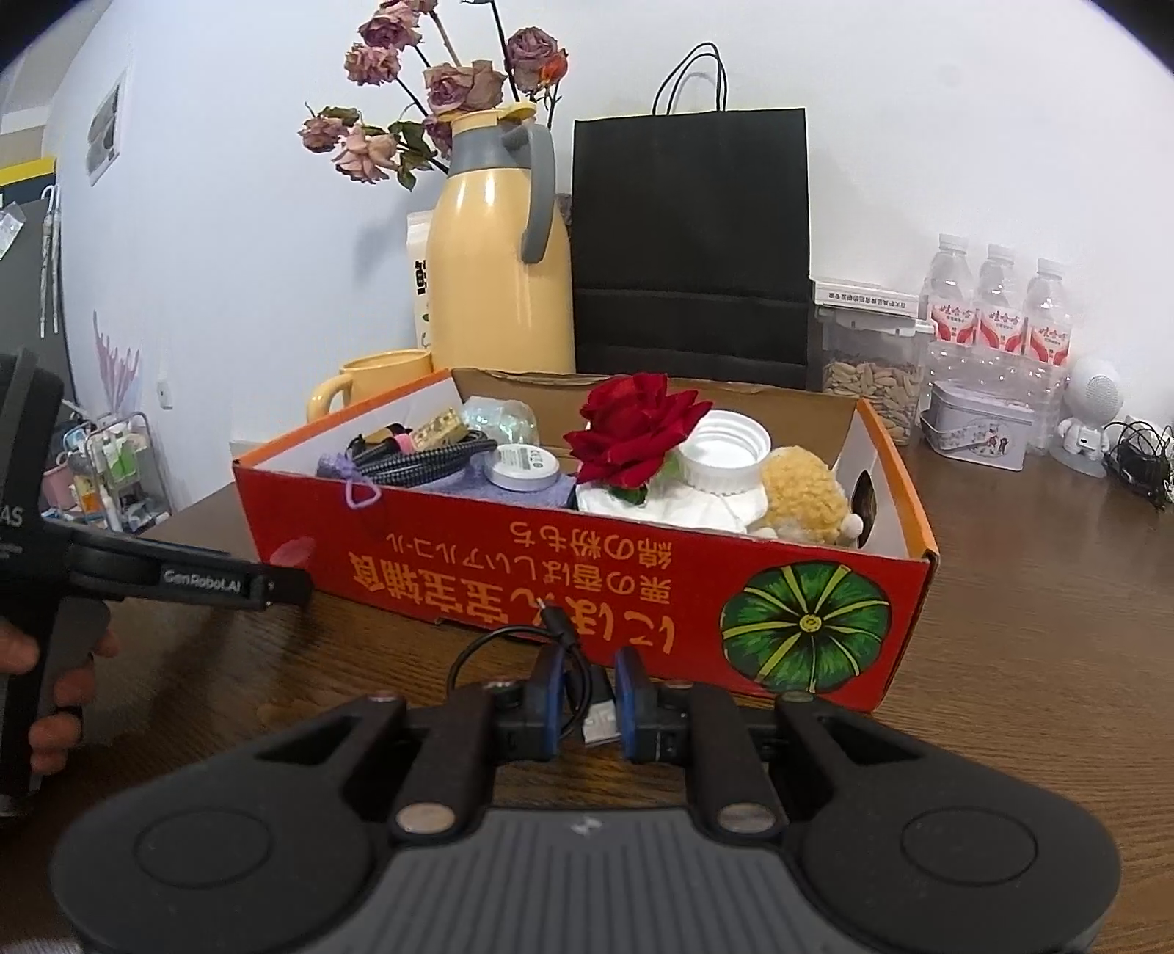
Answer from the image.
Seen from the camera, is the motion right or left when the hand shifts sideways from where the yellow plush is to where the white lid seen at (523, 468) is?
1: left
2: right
1: left
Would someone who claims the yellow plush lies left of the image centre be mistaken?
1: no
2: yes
2: yes
